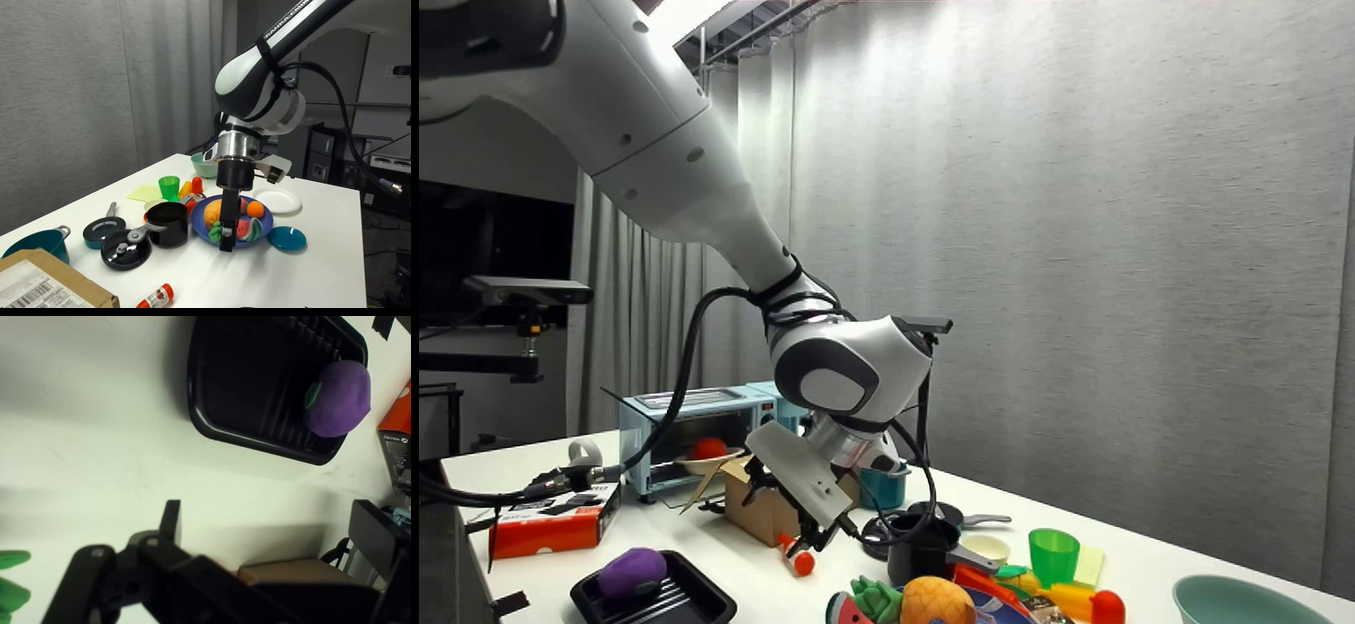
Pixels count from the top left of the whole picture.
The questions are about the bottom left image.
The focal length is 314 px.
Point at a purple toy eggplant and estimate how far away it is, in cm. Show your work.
Location: (336, 399)
Edges: (336, 361), (336, 437)
Size in the image = 437 - 361 = 76 px
Physical size ~ 8.1 cm
Distance from the camera = focal length * physical size / size in the image = 314 * 8.1 / 76 = 33.5 cm
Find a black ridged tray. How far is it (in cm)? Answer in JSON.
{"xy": [237, 431], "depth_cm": 28.1}
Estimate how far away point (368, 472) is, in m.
0.52
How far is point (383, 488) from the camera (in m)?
0.58
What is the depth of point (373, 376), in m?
0.44
